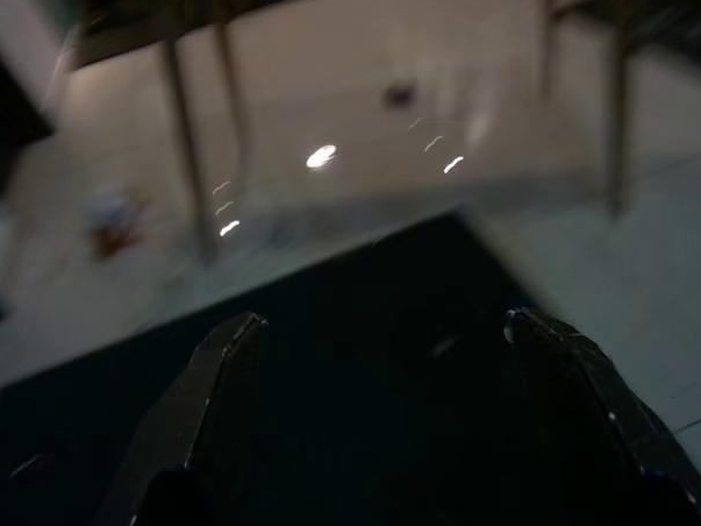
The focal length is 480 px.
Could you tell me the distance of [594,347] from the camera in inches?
3.59

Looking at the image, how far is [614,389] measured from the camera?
2.98 inches

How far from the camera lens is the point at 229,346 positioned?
0.292ft

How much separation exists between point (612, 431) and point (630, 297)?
1047 mm

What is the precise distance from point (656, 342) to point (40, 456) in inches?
48.29

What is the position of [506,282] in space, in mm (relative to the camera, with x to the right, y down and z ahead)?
(340, 42, 1039)

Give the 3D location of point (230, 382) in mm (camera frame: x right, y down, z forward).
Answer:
(-21, 21, 84)

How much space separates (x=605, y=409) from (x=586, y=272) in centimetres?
106.1

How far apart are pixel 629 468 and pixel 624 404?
1.0cm

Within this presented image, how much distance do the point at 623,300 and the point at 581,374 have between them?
1031 mm

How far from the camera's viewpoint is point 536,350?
96 millimetres

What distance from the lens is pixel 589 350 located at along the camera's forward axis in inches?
3.41

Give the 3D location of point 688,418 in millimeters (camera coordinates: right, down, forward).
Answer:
(592, 272, 828)

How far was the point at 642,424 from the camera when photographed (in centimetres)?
7.0

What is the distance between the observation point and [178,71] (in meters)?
0.958

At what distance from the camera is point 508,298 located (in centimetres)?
101.0

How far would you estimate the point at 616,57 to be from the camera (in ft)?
3.061
